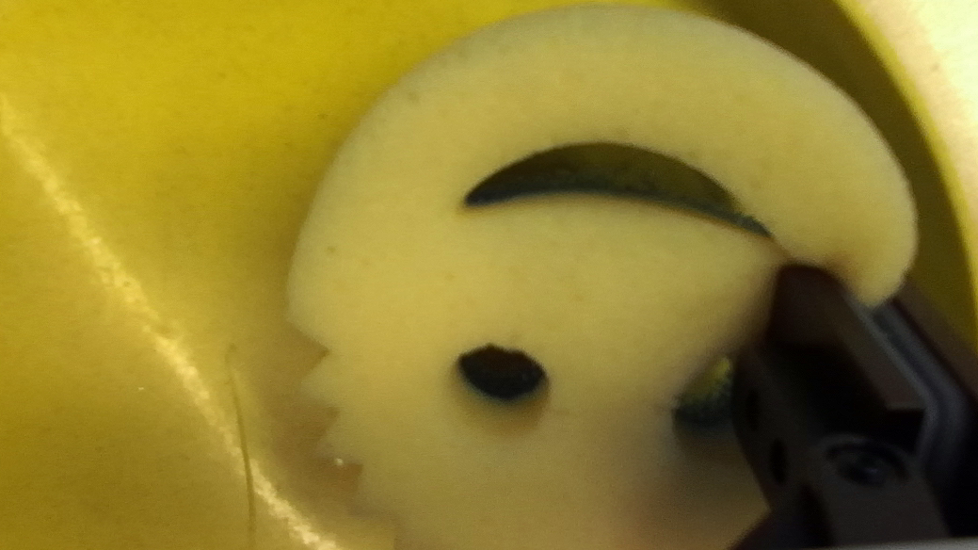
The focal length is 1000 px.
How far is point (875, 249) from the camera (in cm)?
14.0
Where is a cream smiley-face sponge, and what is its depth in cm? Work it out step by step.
Pixel: (589, 268)
Opposite edges: (339, 149), (716, 379)
Size in the image = √((716 − 339)² + (379 − 149)²) = 442 px
Actual size ≈ 6.7 cm
Distance = focal length × actual size / size in the image = 1000 × 6.7 / 442 = 15.2 cm
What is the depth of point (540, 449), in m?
0.164
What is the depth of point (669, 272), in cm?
14.8
